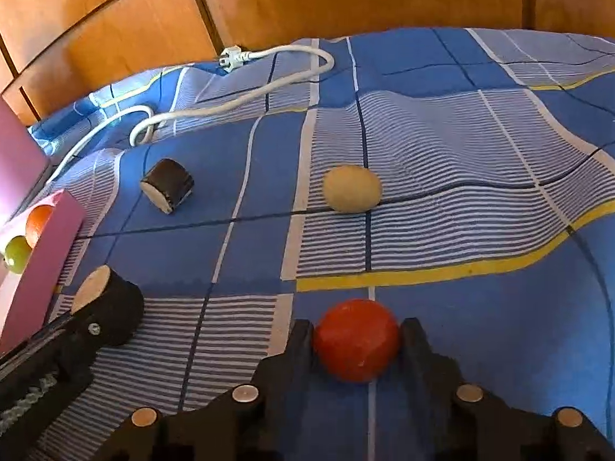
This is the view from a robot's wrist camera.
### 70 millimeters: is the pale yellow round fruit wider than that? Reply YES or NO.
NO

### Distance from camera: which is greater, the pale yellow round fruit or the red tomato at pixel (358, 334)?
the pale yellow round fruit

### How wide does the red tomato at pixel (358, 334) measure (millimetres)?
27 millimeters

